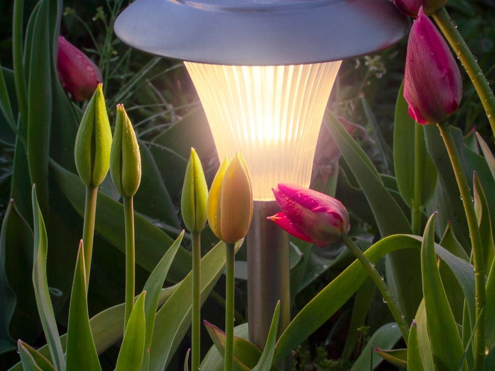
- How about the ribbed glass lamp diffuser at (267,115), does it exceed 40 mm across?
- yes
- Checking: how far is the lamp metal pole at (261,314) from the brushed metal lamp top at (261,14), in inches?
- That's roughly 7.1 in.
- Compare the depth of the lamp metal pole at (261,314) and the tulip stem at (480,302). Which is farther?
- The lamp metal pole is the farther one.
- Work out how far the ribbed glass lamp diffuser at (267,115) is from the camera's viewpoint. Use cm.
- I'd say 64.9 cm.
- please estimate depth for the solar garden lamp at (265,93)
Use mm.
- It's about 638 mm away.
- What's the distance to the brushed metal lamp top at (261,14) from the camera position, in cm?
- About 58.7 cm.
